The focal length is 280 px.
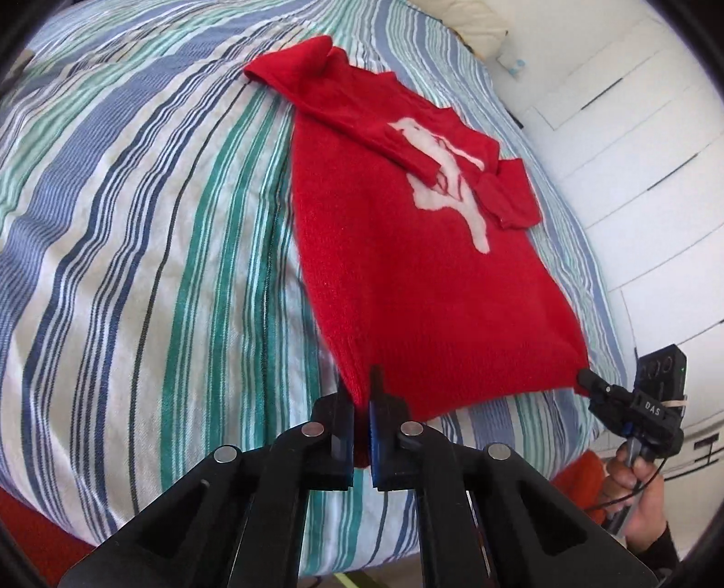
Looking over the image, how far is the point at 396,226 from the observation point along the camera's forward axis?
0.209 meters

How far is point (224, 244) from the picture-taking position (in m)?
0.143

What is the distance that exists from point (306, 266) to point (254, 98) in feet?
0.639

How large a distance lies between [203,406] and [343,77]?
1.245 ft

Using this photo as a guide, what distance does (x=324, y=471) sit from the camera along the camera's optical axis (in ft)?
0.211

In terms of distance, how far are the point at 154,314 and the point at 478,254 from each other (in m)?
0.257

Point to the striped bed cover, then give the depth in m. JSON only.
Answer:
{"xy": [132, 227], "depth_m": 0.116}

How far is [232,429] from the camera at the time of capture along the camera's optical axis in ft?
0.349

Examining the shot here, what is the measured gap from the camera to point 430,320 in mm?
189

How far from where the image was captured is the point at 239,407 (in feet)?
0.369

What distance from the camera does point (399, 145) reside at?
26.0 centimetres

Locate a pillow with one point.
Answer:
(480, 25)

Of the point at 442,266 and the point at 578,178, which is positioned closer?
the point at 442,266

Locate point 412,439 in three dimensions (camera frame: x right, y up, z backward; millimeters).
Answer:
(14, -41, -71)

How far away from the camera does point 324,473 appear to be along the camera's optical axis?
64 mm

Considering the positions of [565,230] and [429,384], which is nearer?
[429,384]

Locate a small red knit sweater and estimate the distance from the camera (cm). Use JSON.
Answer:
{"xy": [407, 253], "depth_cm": 20.4}

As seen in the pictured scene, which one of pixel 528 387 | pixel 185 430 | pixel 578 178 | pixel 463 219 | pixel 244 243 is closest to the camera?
pixel 185 430

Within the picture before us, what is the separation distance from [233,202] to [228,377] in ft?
0.348

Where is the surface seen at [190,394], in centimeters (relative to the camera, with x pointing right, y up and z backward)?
(-7.5, -4.4, -10.2)
